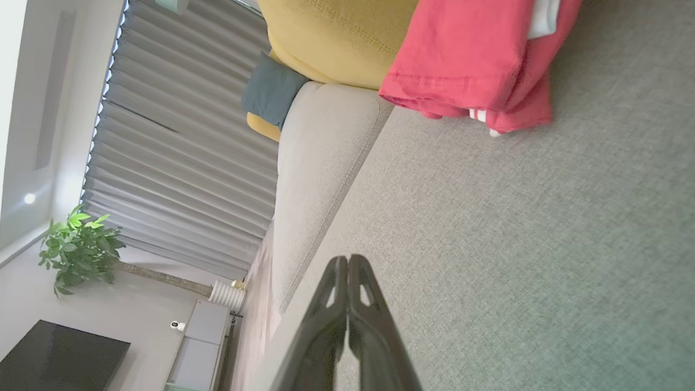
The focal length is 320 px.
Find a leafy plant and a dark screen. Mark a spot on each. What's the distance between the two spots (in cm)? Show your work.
Leafy plant: at (81, 246), depth ~ 291.2 cm
Dark screen: at (32, 384), depth ~ 205.7 cm
Difference across the image ~ 96.8 cm
Depth difference = 291.2 - 205.7 = 85.5 cm
Straight-line distance = sqrt(difference across the image**2 + depth difference**2) = sqrt(96.8**2 + 85.5**2) = 129.2 cm
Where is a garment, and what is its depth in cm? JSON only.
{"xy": [469, 51], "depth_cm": 17.8}
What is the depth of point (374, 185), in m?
0.335
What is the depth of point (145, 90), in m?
3.202
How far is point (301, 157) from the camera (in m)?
0.965
